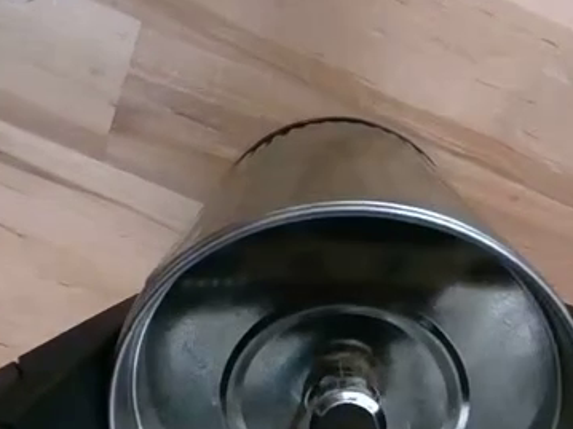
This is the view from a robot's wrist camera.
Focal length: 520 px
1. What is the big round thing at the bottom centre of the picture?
A shiny silver metal container
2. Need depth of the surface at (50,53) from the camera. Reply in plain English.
The surface at (50,53) lies at roughly 15.0 cm from the camera.
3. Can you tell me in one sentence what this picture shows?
A shiny silver metal container with a round, ridged end is seen close up over a light wood-grain surface, with dark gripper-like parts at the lower edges.
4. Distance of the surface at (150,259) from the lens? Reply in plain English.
In camera coordinates, the surface at (150,259) has a depth of 16.7 cm.
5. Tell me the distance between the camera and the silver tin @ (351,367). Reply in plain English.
The z-distance from the camera to the silver tin @ (351,367) is 7.2 cm.
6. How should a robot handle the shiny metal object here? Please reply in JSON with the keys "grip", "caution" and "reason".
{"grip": "hold it by opposite sides of the round body", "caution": "squeeze gently but firmly and move slowly", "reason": "the smooth metal could slip or dent"}
